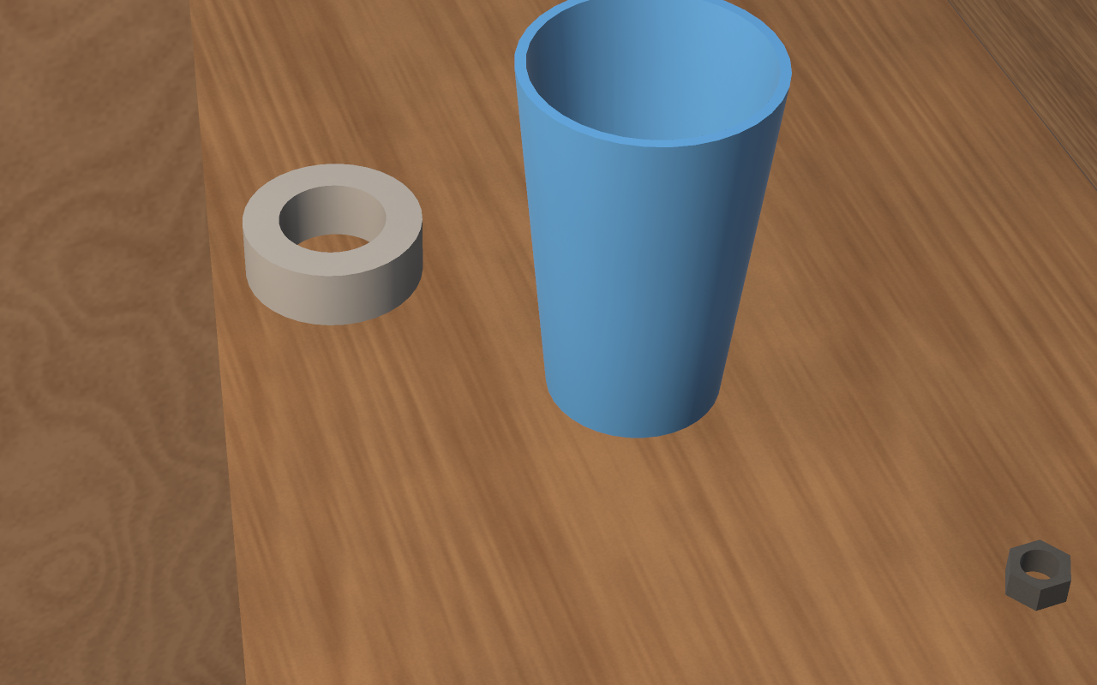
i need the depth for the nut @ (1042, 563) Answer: 675 mm
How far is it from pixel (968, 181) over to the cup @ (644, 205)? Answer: 194 mm
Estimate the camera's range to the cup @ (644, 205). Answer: 646 mm
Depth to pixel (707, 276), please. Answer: 671 mm
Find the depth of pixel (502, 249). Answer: 774 mm
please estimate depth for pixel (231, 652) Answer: 601 mm
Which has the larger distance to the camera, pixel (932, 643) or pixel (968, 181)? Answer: Pixel (968, 181)
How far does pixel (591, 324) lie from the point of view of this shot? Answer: 683 mm
